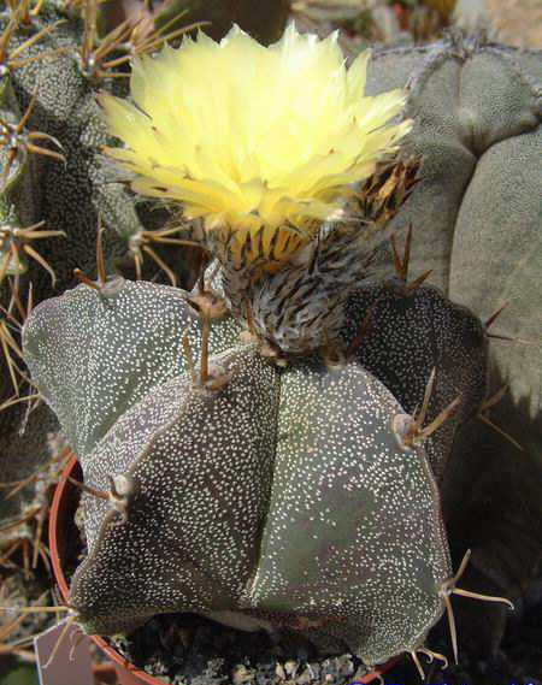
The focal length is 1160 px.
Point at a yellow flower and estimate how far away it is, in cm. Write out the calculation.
Pixel: (253, 133)
Endpoints: (111, 128), (402, 135)
Size in the image = sqrt((402 - 111)^2 + (135 - 128)^2) = 291 px
Physical size ≈ 5.7 cm
Distance = focal length * physical size / size in the image = 1160 * 5.7 / 291 = 22.7 cm
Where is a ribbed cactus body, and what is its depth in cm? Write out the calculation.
Pixel: (237, 477)
Endpoints: (24, 340), (440, 610)
Size in the image = sqrt((440 - 24)^2 + (610 - 340)^2) = 496 px
Physical size ≈ 11.0 cm
Distance = focal length * physical size / size in the image = 1160 * 11.0 / 496 = 25.7 cm
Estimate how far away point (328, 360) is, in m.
0.255
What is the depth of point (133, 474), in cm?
24.5
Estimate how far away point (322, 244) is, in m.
0.244
